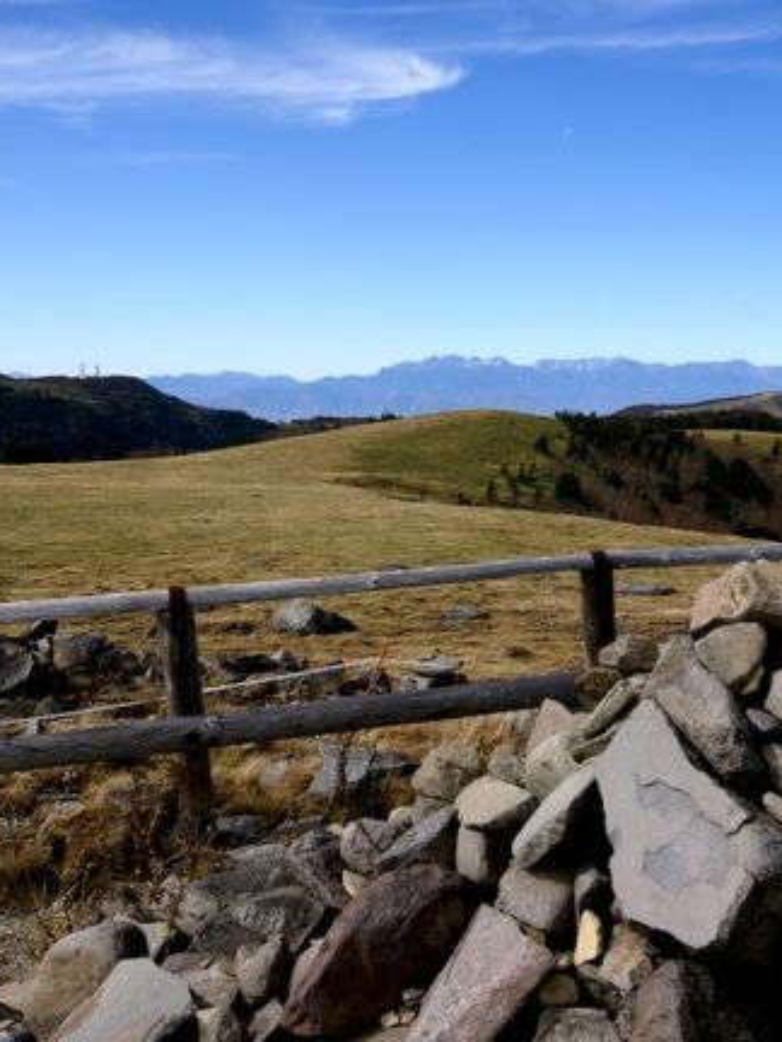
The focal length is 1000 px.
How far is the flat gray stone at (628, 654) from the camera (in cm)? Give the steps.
Opposite edges: (599, 655), (658, 655)
Real span ≈ 36.8 cm
Span in pixels = 658 - 599 = 59 px
Depth = focal length · real span / span in pixels = 1000 · 36.8 / 59 = 623.7 cm
